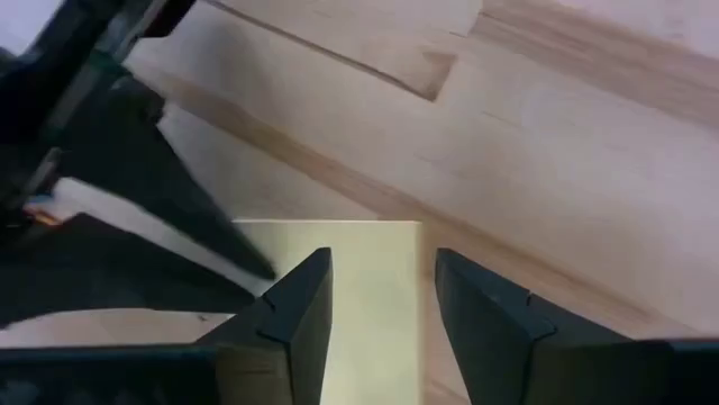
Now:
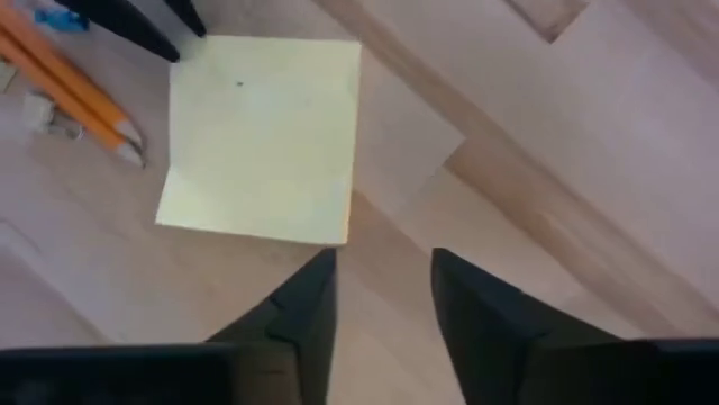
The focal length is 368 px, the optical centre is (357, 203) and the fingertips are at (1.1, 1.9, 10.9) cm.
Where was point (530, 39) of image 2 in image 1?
[412, 103]
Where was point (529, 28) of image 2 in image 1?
[407, 92]
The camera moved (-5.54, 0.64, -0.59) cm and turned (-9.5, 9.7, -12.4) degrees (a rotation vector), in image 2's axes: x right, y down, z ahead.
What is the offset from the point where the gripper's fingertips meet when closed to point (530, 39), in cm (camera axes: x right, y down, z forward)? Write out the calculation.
Match in image 1: (412, 103)
Lens distortion: small
Corrected for the turn = (412, 103) rotated by (9.5, -9.7, 12.4) degrees = (379, 45)
Parallax in x = 379 − 530 = -151 px
Pixels from centre = 379 − 357 = 22 px
Depth = (focal length × move right − pixels from centre × move ahead) ÷ parallax = (368 × (-5.54) − 22 × (-0.59)) ÷ (-151) = (-2038.72 − (-12.98)) ÷ (-151) = -2025.74 ÷ (-151) = 13.4 cm
Right of the camera = (x − centre x) × depth ÷ focal length = (530 − 357) × 13.4 ÷ 368 = 6.3 cm
Down from the camera = (y − centre y) × depth ÷ focal length = (39 − 203) × 13.4 ÷ 368 = -6.0 cm
Offset = (right, down, depth) − fingertips = (6.3, -6.0, 13.4) − (1.1, 1.9, 10.9) = (5.2, -7.9, 2.5) cm
Between the fingers? no
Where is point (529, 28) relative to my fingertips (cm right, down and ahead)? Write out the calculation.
Match in image 1: (407, 92)
Lens distortion: small
Corrected for the turn = (407, 92) rotated by (9.5, -9.7, 12.4) degrees = (377, 31)
Parallax in x = 377 − 529 = -152 px
Pixels from centre = 377 − 357 = 20 px
Depth = (focal length × move right − pixels from centre × move ahead) ÷ parallax = (368 × (-5.54) − 20 × (-0.59)) ÷ (-152) = (-2038.72 − (-11.8)) ÷ (-152) = -2026.92 ÷ (-152) = 13.3 cm
Right of the camera = (x − centre x) × depth ÷ focal length = (529 − 357) × 13.3 ÷ 368 = 6.2 cm
Down from the camera = (y − centre y) × depth ÷ focal length = (28 − 203) × 13.3 ÷ 368 = -6.3 cm
Offset = (right, down, depth) − fingertips = (6.2, -6.3, 13.3) − (1.1, 1.9, 10.9) = (5.1, -8.2, 2.4) cm
Between the fingers? no
